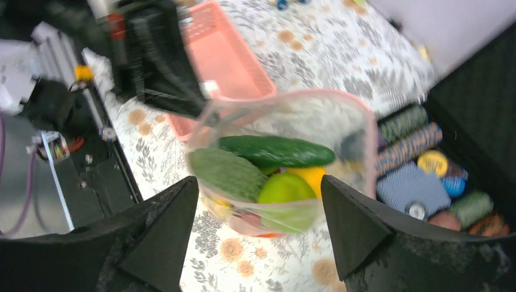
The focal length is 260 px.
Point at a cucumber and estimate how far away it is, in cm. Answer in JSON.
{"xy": [271, 151], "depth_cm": 28.4}
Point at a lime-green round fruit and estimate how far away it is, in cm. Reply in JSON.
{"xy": [287, 188], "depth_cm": 29.0}
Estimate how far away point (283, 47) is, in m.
0.643
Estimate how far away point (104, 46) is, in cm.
23.4
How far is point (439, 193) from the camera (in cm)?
47.5
